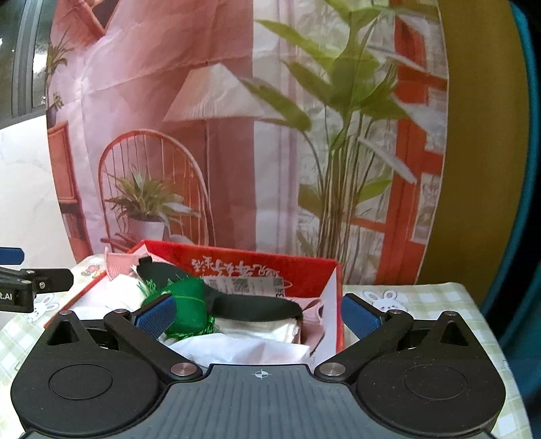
1. What's the depth of the surface at (382,104) in this frame?
[A] 84.8 centimeters [B] 17.9 centimeters [C] 38.9 centimeters [D] 8.2 centimeters
C
2. Depth-wise, the surface at (388,242) or the surface at (166,397): which comes first?
[A] the surface at (166,397) [B] the surface at (388,242)
A
3. Work out how far the surface at (388,242) is from the surface at (324,251).
[A] 26.7 centimeters [B] 14.7 centimeters
B
4. Are the camera and the surface at (259,240) separated by more than 100 centimeters?
[A] Yes [B] No
B
5. Tell me if the surface at (355,205) is nearer to the camera than 100 centimeters.
[A] Yes [B] No
A
6. At what distance from the camera does the surface at (324,251) appear?
[A] 87.8 centimeters [B] 55.0 centimeters [C] 140.2 centimeters
B
